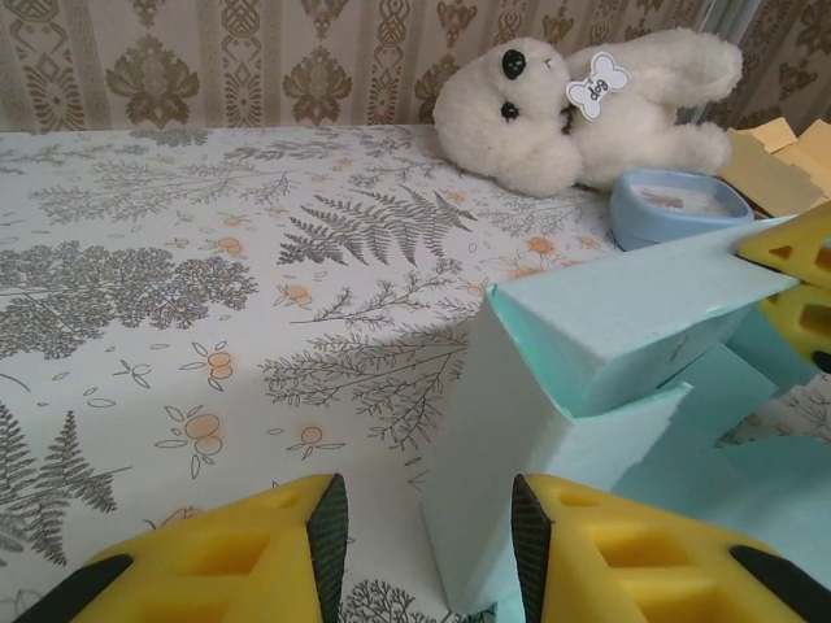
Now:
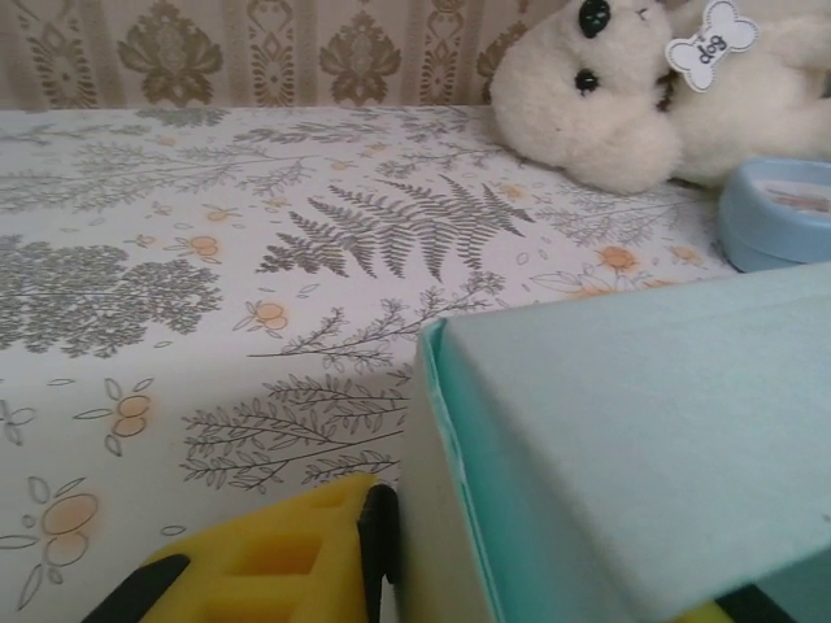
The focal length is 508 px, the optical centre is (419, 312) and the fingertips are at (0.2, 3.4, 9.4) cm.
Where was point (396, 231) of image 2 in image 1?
[375, 230]
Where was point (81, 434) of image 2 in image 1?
[189, 378]
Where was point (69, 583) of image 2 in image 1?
[219, 463]
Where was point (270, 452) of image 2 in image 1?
[325, 382]
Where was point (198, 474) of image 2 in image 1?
[280, 398]
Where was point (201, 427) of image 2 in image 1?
[273, 370]
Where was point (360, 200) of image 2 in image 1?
[341, 206]
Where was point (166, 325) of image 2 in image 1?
[222, 304]
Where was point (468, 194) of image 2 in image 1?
[423, 199]
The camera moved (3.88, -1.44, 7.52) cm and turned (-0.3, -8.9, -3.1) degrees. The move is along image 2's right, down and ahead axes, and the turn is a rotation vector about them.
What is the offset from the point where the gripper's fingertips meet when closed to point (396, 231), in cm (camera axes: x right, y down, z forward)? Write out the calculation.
Same point in image 1: (375, 230)
Lens distortion: small
Without the rotation = (375, 230) rotated by (0.3, 8.9, 3.1) degrees = (459, 227)
Parallax in x = 459 - 396 = 63 px
Pixels from centre = 459 - 419 = 40 px
Depth = (focal length * move right - pixels from centre * move ahead) / parallax = (508 * 3.88 - 40 * 7.52) / 63 = (1971.04 - 300.8) / 63 = 1670.24 / 63 = 26.5 cm
Right of the camera = (x - centre x) * depth / focal length = (396 - 419) * 26.5 / 508 = -1.2 cm
Down from the camera = (y - centre y) * depth / focal length = (231 - 312) * 26.5 / 508 = -4.2 cm
Offset = (right, down, depth) - fingertips = (-1.2, -4.2, 26.5) - (0.2, 3.4, 9.4) = (-1.4, -7.6, 17.1) cm
Between the fingers? no
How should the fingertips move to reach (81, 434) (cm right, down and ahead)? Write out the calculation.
Same point in image 1: (189, 378)
Lens distortion: small
Without the rotation = (189, 378) rotated by (0.3, 8.9, 3.1) degrees = (276, 362)
Parallax in x = 276 - 81 = 195 px
Pixels from centre = 276 - 419 = -143 px
Depth = (focal length * move right - pixels from centre * move ahead) / parallax = (508 * 3.88 - (-143) * 7.52) / 195 = (1971.04 - (-1075.36)) / 195 = 3046.4 / 195 = 15.6 cm
Right of the camera: about -10.6 cm
Down from the camera: about 3.8 cm
Offset = (right, down, depth) - fingertips = (-10.6, 3.8, 15.6) - (0.2, 3.4, 9.4) = (-10.8, 0.4, 6.2) cm
Between the fingers? no
